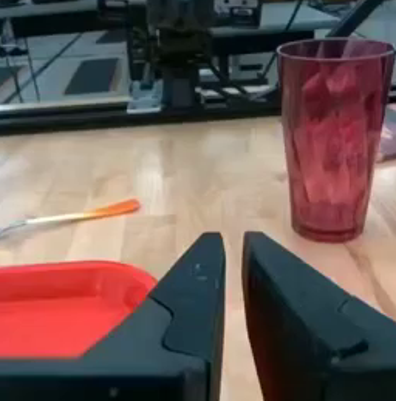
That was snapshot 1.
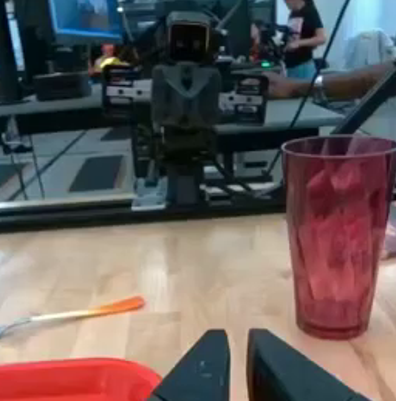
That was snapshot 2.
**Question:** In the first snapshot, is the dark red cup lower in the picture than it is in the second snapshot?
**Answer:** no

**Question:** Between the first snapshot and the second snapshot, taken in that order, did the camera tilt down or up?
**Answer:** up

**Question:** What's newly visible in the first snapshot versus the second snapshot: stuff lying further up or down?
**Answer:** down

